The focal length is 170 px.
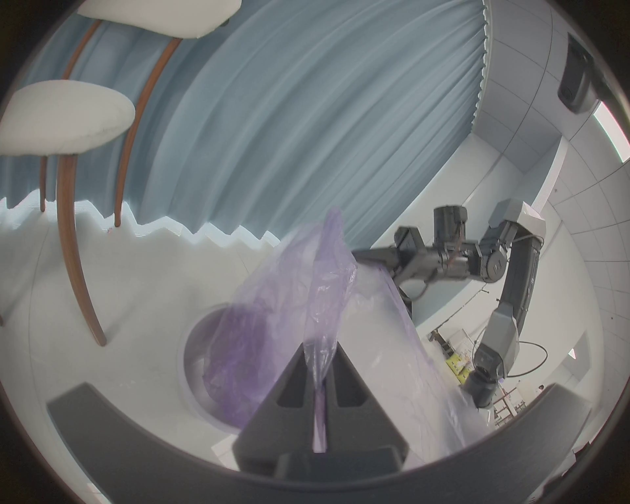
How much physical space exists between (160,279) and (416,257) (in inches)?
26.16

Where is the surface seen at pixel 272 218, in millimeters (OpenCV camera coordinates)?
(-227, -188, 889)

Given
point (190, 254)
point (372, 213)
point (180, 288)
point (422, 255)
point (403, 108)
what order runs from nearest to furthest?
point (422, 255)
point (180, 288)
point (190, 254)
point (403, 108)
point (372, 213)

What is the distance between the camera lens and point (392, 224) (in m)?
2.529

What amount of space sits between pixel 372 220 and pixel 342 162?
44.26 inches

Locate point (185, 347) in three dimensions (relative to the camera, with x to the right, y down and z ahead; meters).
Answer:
(-0.185, 0.135, 0.186)

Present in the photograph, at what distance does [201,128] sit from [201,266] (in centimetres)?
50.7

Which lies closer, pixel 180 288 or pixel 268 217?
pixel 180 288

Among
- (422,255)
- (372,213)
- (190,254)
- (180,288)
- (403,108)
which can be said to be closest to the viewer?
(422,255)

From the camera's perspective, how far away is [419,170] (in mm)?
1580

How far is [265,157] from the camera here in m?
0.615

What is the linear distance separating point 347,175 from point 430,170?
63.27 inches

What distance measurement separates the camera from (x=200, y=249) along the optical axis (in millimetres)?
632

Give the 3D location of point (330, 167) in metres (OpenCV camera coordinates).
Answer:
(0.086, -0.477, 0.885)

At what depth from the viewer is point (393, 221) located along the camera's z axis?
98.88 inches

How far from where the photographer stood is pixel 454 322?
202.2 cm

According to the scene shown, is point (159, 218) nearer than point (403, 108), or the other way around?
point (159, 218)

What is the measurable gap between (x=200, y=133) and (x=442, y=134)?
2.009 m

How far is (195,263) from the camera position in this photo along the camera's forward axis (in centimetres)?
56.8

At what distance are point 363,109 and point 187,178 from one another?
2.673 ft

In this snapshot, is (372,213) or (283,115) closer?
(283,115)

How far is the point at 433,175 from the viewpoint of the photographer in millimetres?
2032

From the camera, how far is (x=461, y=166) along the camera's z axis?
5.965 ft
